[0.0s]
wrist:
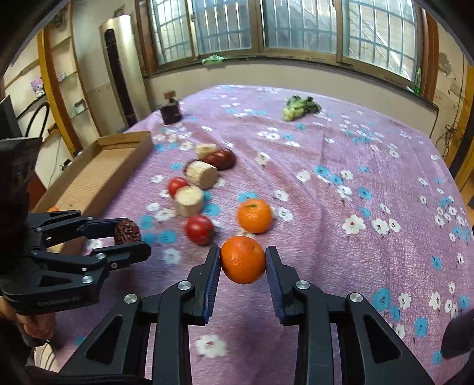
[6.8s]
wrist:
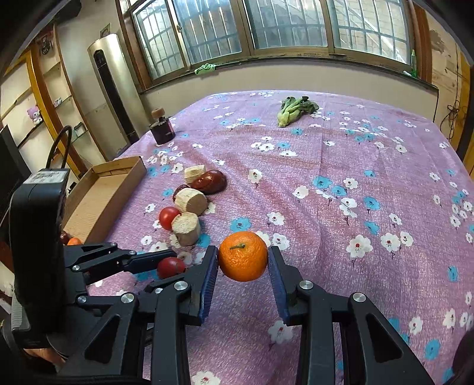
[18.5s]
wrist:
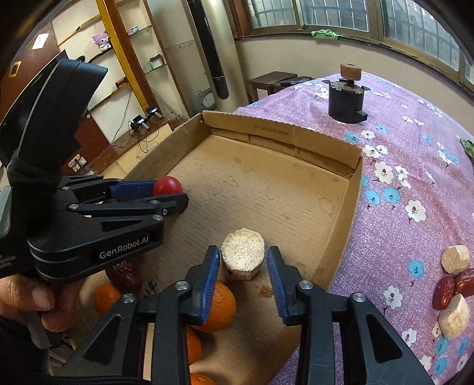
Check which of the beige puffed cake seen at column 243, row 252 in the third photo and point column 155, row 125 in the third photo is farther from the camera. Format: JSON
{"value": "point column 155, row 125 in the third photo"}
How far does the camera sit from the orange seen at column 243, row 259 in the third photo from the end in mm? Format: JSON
{"value_mm": 108}
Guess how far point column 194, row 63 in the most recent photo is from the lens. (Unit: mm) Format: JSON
{"value_mm": 1467}
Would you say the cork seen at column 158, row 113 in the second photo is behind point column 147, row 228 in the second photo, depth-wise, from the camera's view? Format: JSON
{"value": true}
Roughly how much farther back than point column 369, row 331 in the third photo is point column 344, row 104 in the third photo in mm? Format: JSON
{"value_mm": 161}
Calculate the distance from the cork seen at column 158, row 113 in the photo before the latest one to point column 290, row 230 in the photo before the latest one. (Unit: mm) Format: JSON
{"value_mm": 421}
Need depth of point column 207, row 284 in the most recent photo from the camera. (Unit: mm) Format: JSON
{"value_mm": 80}
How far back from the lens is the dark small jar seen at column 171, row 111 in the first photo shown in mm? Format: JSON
{"value_mm": 407}
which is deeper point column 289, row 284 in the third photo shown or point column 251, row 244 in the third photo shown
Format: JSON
{"value": "point column 251, row 244 in the third photo shown"}
